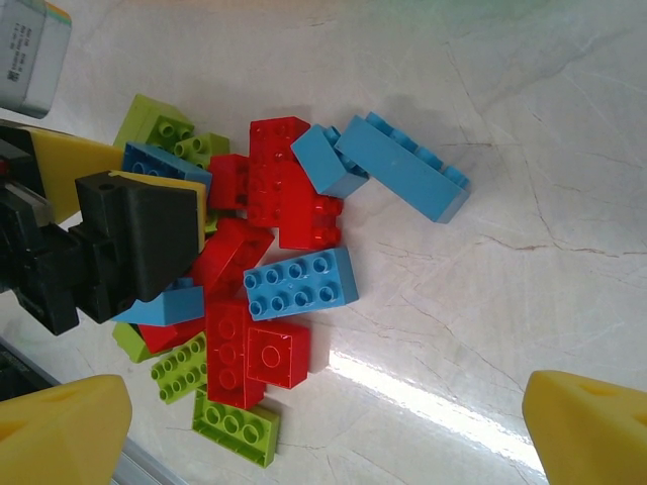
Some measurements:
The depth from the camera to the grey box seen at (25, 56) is 0.147 m.
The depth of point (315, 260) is 0.215 m.
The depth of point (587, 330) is 0.177 m.
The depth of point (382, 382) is 0.223 m.
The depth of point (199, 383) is 0.276 m.
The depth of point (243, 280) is 0.262 m.
